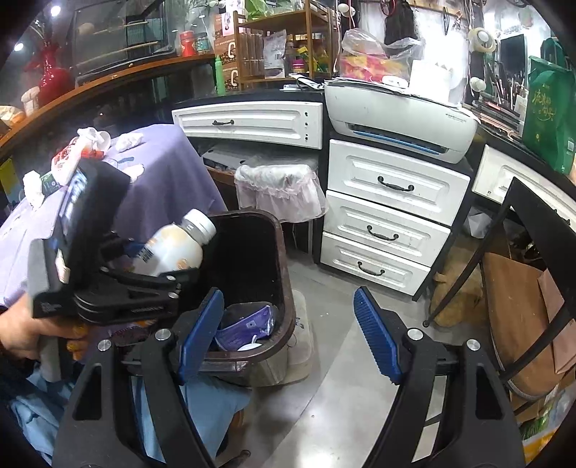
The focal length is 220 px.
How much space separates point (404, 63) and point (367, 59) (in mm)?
145

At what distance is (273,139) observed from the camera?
2.292ft

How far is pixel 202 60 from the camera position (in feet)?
2.959

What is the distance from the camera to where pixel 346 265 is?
34.15 inches

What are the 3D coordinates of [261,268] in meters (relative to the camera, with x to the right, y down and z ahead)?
(-0.066, 0.085, 0.522)

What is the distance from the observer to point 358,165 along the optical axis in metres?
0.607

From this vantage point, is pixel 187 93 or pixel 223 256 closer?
pixel 223 256

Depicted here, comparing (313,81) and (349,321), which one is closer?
(313,81)

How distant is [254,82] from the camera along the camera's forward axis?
792 mm

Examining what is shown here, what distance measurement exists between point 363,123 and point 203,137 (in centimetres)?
68.6

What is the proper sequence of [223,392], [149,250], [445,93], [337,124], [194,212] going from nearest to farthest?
[149,250]
[194,212]
[223,392]
[445,93]
[337,124]

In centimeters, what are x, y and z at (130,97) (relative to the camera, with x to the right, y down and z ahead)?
(-152.5, -130.3, 141.7)

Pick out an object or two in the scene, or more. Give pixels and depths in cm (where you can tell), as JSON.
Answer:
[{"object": "lace-covered stool", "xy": [277, 187]}, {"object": "bottle", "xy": [173, 248], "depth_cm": 19.8}, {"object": "black chair", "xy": [522, 288]}, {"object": "printer", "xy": [400, 115], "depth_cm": 42.5}, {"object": "bin", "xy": [284, 274], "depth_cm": 31.9}]

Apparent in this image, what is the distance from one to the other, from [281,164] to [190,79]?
3.844ft

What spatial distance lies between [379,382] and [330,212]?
2.079 feet

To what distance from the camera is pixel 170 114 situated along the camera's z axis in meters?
1.348

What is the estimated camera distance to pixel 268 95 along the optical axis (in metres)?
0.619

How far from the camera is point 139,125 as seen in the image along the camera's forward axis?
1293 mm
